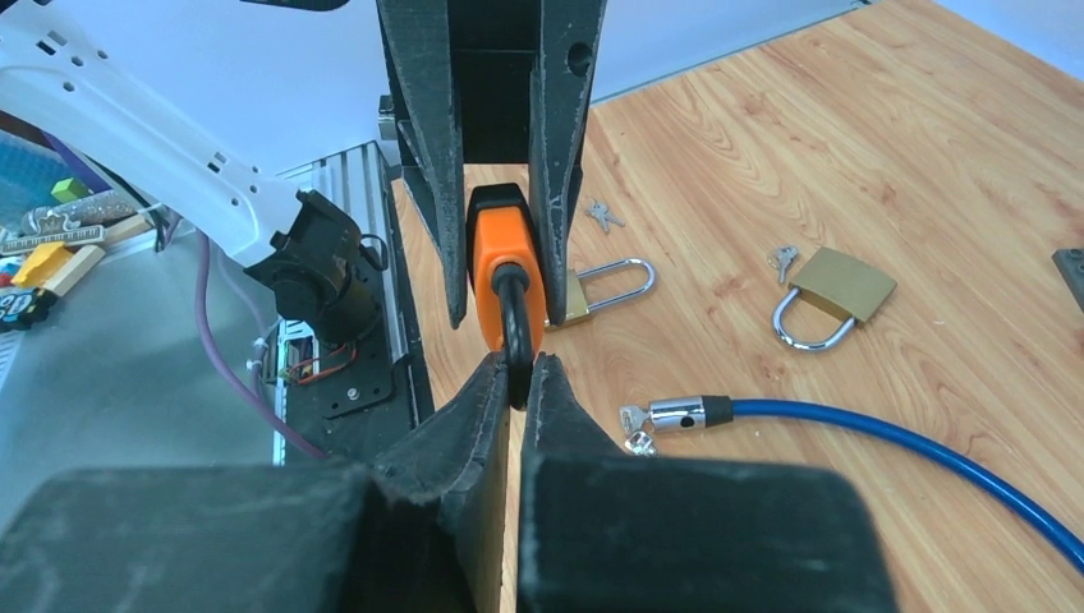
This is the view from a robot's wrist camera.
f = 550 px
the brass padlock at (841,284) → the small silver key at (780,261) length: 5.7 centimetres
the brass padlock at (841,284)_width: 6.1 centimetres
